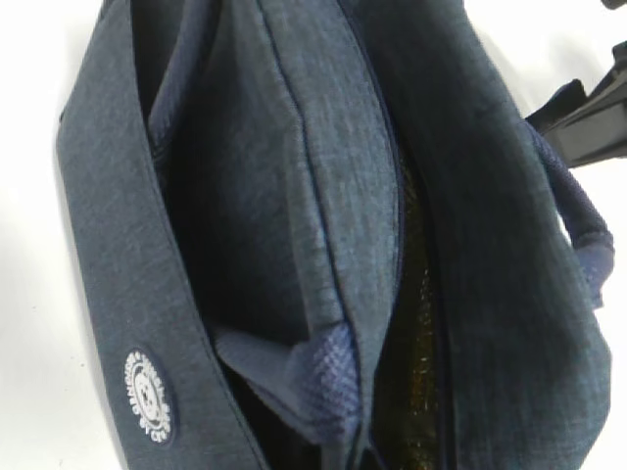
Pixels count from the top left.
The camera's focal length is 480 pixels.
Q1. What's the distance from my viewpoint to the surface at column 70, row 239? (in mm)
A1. 276 millimeters

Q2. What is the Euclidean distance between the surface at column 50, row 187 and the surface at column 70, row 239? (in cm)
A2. 3.4 centimeters

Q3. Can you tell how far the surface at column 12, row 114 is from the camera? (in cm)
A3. 28.9 centimeters

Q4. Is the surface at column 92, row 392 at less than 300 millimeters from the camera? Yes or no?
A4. yes

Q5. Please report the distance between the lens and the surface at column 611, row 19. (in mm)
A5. 546 millimeters

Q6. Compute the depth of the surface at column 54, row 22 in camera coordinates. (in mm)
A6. 314 millimeters

